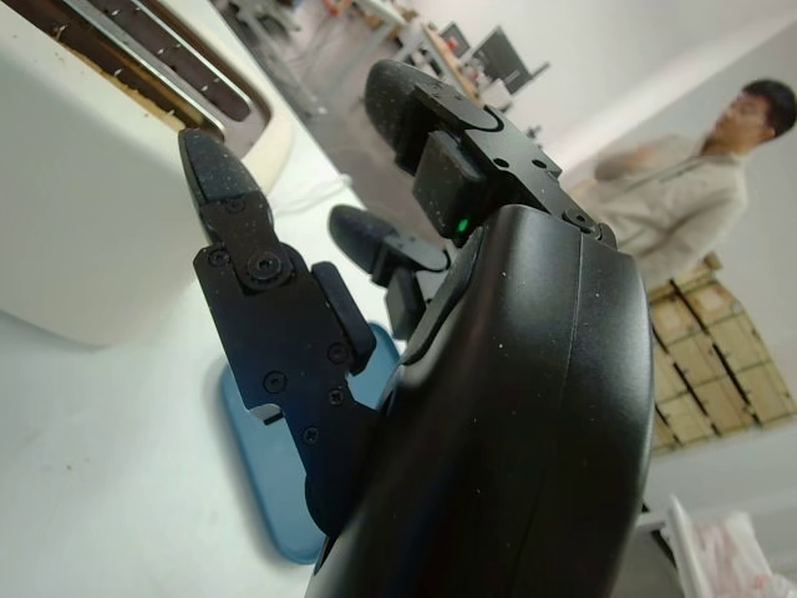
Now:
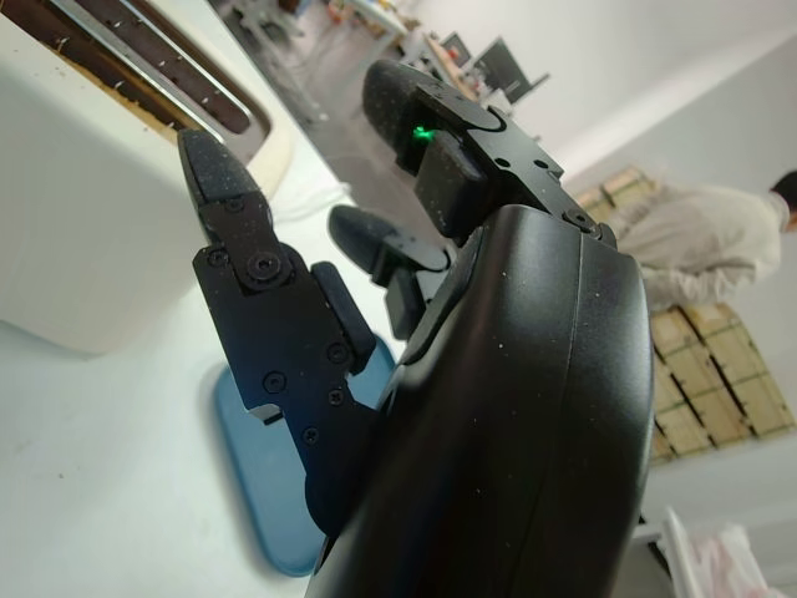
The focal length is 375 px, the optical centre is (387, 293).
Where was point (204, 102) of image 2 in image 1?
[204, 90]
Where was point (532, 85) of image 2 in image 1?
[532, 74]
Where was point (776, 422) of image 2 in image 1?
[780, 410]
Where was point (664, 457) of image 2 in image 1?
[667, 446]
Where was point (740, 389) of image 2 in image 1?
[743, 377]
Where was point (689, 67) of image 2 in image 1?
[690, 54]
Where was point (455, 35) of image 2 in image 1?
[453, 25]
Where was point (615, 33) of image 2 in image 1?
[616, 20]
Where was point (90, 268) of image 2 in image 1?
[93, 259]
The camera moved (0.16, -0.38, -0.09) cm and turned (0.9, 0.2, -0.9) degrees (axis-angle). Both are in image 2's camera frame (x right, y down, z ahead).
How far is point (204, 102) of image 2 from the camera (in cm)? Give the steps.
Same point in image 1: (204, 90)
Lens distortion: small
Without the rotation = (204, 90) rotated by (-0.9, -0.2, 0.9) degrees = (207, 94)
Parallax in y = 94 - 102 = -8 px, too small to triangulate
Estimated depth ≈ 19.0 cm
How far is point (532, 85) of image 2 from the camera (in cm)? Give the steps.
Same point in image 1: (532, 74)
Lens distortion: small
Without the rotation = (532, 74) rotated by (-0.9, -0.2, 0.9) degrees = (533, 84)
Parallax in x = 533 - 532 = 1 px, too small to triangulate
Estimated depth ≈ 316.5 cm
